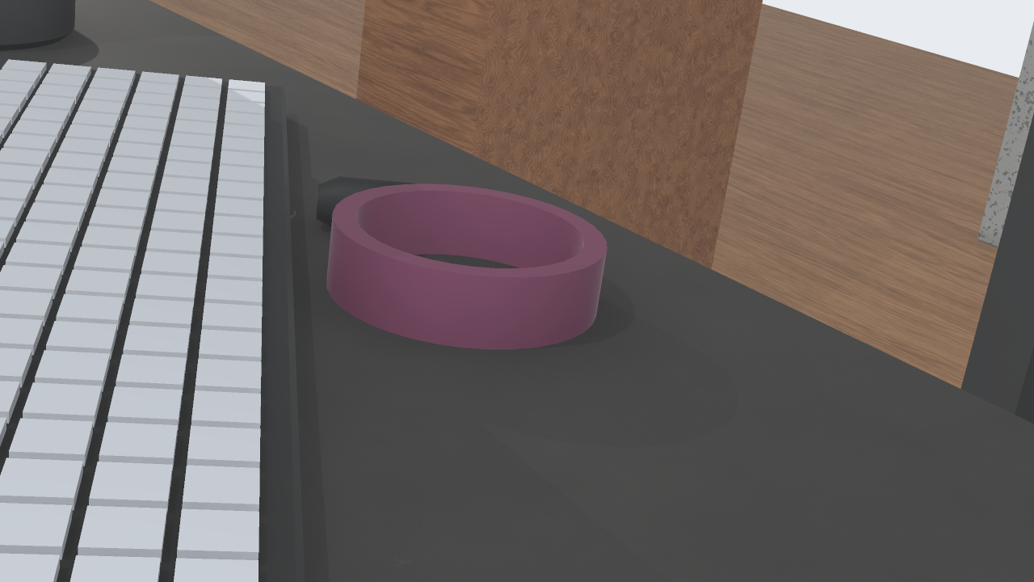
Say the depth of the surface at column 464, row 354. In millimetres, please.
The depth is 438 mm.
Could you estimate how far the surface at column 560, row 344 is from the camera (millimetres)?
Estimated at 455 mm.
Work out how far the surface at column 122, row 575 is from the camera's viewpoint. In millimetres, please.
The surface at column 122, row 575 sits about 275 mm away.
